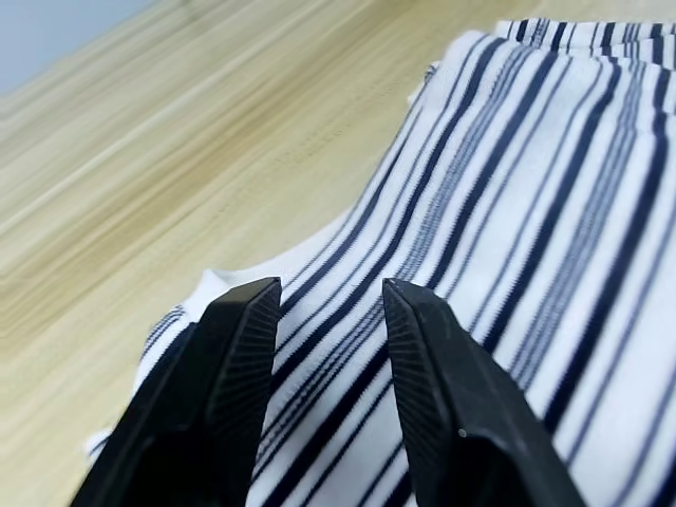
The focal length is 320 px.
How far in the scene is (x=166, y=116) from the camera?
251mm

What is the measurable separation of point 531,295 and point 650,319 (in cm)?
2.6

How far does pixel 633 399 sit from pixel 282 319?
0.097 m

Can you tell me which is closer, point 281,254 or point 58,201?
point 281,254

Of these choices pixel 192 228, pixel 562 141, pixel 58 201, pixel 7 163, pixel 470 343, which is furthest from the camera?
pixel 7 163

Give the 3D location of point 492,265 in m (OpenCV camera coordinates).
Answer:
(0.048, -0.002, 0.102)

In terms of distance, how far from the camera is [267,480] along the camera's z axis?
8.6cm

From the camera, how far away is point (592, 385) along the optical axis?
0.075 metres

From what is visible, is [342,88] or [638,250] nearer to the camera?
[638,250]

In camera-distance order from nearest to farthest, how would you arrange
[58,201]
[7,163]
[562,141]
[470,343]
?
[470,343] → [562,141] → [58,201] → [7,163]

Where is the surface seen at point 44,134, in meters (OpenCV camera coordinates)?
(-0.302, -0.140, 0.322)

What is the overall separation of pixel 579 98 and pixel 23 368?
0.840ft

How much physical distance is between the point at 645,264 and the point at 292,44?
0.284m

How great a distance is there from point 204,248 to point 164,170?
9.0 cm

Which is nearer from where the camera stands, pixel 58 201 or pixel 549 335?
pixel 549 335

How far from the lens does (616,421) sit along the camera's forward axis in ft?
0.228

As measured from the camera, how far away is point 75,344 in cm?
13.4

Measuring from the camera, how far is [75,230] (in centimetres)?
18.9

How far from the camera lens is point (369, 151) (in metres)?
0.153

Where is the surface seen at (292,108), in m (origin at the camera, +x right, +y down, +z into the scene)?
(-0.031, -0.102, 0.200)

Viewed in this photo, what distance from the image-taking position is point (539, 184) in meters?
0.112

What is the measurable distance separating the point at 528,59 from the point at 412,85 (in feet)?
0.182

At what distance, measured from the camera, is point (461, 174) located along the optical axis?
12.5 centimetres
